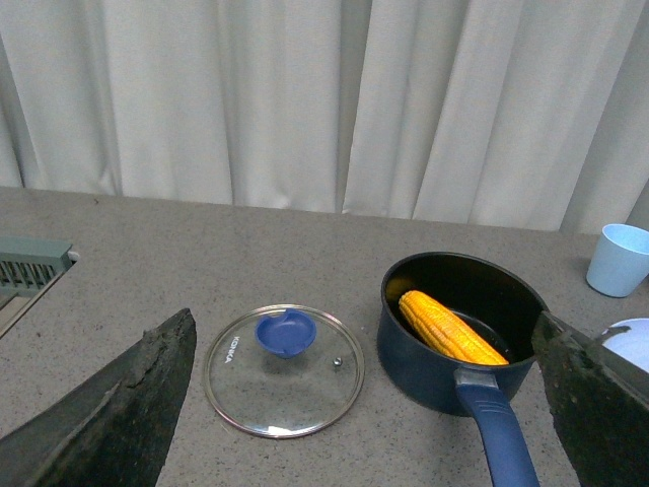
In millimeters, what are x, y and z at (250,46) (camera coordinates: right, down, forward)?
(-105, -294, 581)

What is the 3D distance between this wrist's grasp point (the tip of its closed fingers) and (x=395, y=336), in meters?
0.291

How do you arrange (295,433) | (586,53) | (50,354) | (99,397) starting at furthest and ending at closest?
(586,53)
(50,354)
(295,433)
(99,397)

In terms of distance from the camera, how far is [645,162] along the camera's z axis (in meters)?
0.637

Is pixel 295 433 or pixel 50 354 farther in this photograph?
pixel 50 354

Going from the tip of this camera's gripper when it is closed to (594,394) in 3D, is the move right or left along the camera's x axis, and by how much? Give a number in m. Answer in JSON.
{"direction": "right", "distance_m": 0.043}

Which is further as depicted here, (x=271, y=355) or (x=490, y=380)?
(x=271, y=355)

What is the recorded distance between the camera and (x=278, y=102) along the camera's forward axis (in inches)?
24.43

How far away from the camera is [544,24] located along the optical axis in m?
0.545

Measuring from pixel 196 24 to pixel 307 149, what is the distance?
235 mm

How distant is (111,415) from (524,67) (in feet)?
2.206

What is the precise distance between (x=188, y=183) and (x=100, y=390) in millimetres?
678

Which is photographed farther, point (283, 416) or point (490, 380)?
point (283, 416)

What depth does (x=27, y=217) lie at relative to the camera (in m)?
0.652

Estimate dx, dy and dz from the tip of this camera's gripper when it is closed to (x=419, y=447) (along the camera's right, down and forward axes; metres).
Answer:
(0.076, 0.160, 0.261)

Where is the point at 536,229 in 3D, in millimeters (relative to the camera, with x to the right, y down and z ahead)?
(382, -36, 721)

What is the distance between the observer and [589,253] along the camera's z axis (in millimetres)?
665

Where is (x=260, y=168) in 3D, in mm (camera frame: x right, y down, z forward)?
(-108, -137, 687)

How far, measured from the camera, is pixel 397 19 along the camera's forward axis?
21.03 inches

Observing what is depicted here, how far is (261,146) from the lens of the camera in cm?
66.5

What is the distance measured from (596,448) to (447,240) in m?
0.609

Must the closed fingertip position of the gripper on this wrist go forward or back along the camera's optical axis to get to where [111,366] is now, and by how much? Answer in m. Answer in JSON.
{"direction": "back", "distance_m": 0.026}

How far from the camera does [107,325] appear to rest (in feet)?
1.533

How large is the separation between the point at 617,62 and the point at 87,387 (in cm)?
72.9

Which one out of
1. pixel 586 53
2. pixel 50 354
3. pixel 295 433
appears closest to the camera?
pixel 295 433

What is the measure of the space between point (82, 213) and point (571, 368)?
2.458ft

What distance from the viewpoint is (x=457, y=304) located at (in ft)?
1.633
